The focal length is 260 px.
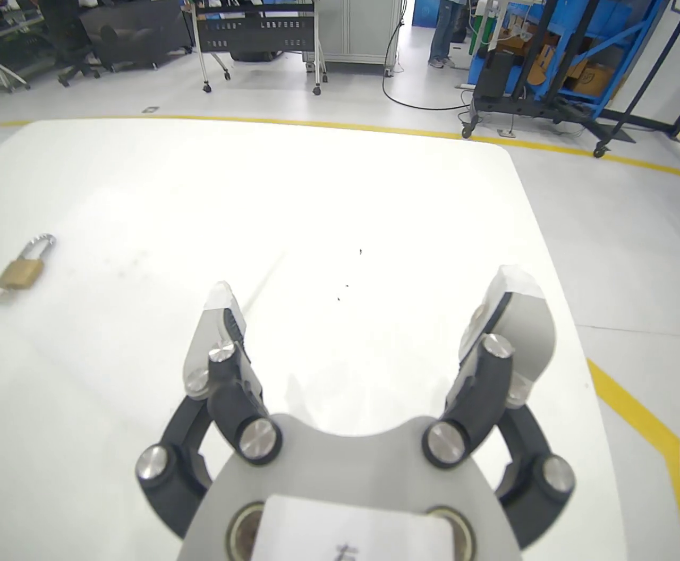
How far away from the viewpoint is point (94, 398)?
185mm

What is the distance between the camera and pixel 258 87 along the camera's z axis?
2376 mm

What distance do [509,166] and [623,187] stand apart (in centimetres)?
192.6

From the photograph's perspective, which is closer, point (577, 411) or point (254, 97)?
point (577, 411)

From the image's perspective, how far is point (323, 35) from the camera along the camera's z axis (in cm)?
241.5

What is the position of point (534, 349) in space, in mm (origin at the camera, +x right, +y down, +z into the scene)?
(58, 26, 79)

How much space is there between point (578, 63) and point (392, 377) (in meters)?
2.90

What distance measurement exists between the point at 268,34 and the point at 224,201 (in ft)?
8.65

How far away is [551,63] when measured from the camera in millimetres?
1833

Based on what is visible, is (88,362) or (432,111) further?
(432,111)

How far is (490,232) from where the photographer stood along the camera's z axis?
11.98 inches

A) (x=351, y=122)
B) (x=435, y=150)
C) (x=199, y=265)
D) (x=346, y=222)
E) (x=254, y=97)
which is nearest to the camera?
(x=199, y=265)

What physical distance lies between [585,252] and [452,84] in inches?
89.66

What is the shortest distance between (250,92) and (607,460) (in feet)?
9.86

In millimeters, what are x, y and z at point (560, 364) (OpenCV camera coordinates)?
(184, 84, 216)

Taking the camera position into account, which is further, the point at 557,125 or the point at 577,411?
the point at 557,125

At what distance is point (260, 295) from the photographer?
246mm

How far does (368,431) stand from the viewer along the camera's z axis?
0.18 metres

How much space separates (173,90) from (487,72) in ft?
9.17

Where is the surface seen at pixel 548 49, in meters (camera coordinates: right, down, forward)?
(1.540, -1.700, 1.840)

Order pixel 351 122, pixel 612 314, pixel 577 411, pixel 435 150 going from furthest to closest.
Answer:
pixel 351 122 → pixel 612 314 → pixel 435 150 → pixel 577 411

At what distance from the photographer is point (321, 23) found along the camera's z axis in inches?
92.17

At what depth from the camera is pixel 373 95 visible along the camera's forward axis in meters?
2.29
